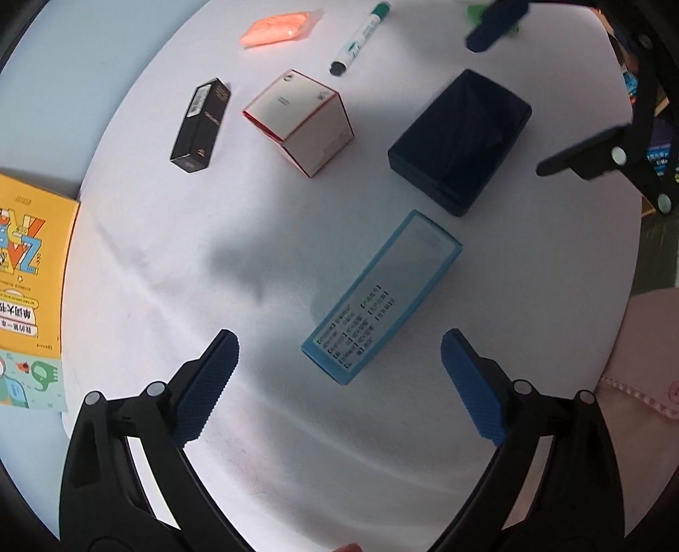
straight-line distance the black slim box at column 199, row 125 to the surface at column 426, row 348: 199 millimeters
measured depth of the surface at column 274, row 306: 140 millimeters
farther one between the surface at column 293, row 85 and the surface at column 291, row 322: The surface at column 291, row 322
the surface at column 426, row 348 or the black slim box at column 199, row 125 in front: The surface at column 426, row 348
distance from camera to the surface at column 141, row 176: 190 millimeters
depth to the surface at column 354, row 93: 145 millimeters
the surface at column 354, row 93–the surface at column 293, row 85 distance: 56 millimeters
